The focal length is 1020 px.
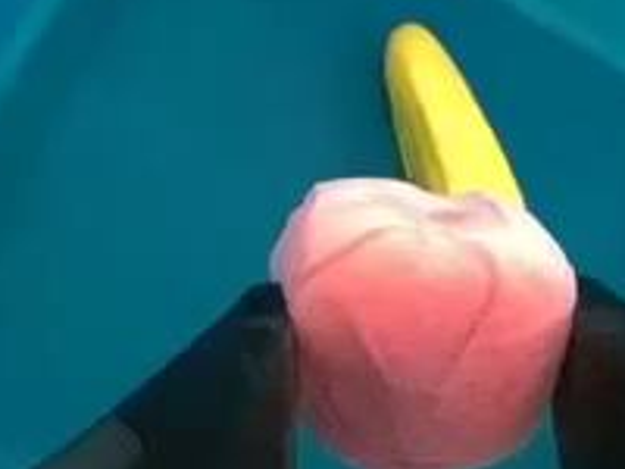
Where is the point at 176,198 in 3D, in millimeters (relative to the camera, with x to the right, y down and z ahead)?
(-22, -6, 166)

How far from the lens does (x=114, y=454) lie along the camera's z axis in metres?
0.069

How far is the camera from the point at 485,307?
9.6 cm

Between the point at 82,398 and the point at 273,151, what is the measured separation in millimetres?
50

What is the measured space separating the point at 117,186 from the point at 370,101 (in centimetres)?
4.6

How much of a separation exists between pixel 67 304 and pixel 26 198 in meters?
0.018

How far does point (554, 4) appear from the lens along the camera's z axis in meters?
0.183

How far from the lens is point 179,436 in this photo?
7.2 cm

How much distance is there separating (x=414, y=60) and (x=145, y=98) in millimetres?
44

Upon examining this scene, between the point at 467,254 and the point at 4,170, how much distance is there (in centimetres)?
8.9

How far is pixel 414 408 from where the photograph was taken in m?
0.099

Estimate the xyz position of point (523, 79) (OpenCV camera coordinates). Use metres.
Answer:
(0.039, -0.028, 0.183)

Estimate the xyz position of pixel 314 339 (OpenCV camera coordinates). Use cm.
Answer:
(0.0, 1.0, 10.1)

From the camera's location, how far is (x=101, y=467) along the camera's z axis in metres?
0.068

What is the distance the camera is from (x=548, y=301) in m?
0.097

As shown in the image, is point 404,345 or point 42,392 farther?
point 42,392

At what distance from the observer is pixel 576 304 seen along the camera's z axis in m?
0.099

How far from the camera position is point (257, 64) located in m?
0.171

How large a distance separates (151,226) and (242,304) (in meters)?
0.066
